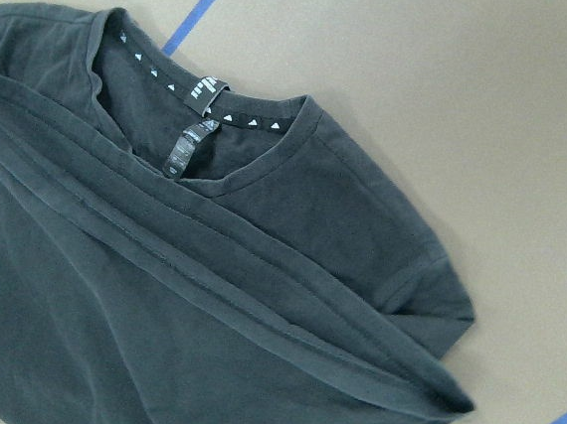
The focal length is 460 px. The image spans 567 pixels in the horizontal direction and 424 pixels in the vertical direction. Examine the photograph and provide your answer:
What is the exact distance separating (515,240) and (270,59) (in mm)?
217

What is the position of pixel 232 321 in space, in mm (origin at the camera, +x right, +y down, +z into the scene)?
(-39, 83, 350)

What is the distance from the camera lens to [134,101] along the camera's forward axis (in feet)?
1.236

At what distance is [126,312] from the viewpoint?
0.375 m

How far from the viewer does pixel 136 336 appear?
37.4 centimetres

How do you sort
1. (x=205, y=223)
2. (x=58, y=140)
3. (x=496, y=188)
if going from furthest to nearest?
(x=58, y=140)
(x=205, y=223)
(x=496, y=188)

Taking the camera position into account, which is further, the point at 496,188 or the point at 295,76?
the point at 295,76

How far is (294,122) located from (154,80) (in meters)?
0.124

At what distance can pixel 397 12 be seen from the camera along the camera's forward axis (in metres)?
0.320

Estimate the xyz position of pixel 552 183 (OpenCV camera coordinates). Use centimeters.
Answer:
(17.6, -1.9, 30.4)

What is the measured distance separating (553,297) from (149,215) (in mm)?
299

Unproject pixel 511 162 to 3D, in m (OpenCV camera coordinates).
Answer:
(0.152, -0.033, 0.309)

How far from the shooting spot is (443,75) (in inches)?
12.43

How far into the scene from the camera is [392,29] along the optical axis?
32.2cm

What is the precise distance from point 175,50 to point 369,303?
24.8 centimetres

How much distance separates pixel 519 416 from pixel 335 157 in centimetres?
21.9

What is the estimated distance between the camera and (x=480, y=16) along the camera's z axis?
1.003 feet

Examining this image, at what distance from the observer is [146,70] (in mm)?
370

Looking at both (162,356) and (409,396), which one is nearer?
(409,396)

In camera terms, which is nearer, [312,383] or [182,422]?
[312,383]

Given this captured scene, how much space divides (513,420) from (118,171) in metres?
0.349

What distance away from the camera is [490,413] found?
327 millimetres

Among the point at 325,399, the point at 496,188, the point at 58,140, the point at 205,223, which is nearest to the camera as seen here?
the point at 496,188
